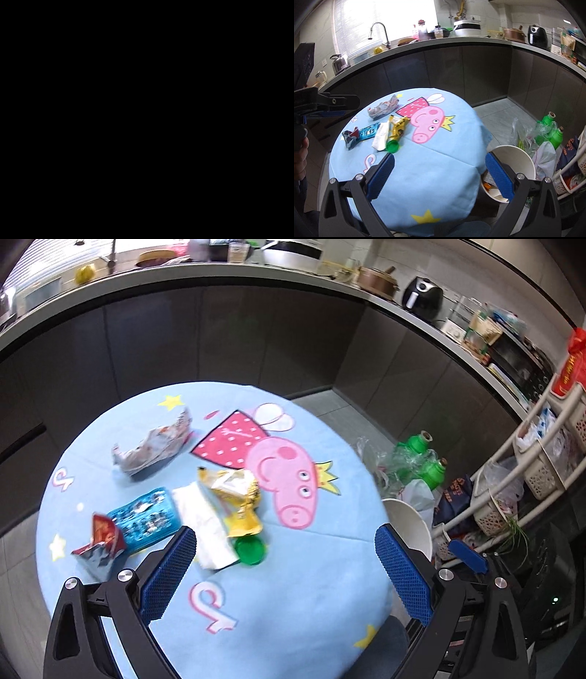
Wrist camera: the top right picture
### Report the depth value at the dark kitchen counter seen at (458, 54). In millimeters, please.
866 mm

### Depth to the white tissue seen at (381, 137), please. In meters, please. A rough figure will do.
0.30 m

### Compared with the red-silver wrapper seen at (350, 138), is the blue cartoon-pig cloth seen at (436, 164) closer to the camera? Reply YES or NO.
YES

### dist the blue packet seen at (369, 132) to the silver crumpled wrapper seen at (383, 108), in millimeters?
113 mm

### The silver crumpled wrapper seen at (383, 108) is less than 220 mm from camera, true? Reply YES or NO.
NO

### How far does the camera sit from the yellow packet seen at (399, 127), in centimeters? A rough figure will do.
29 cm

